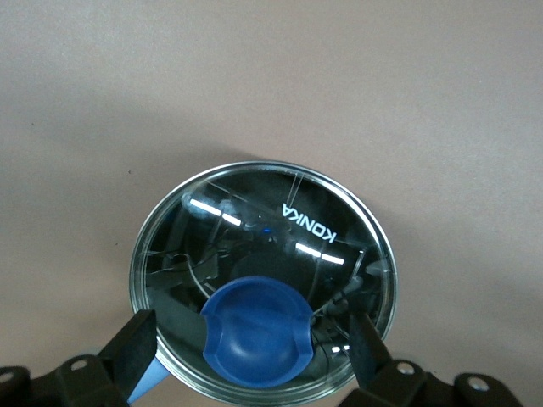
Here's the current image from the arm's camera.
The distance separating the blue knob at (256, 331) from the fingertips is 4 mm.
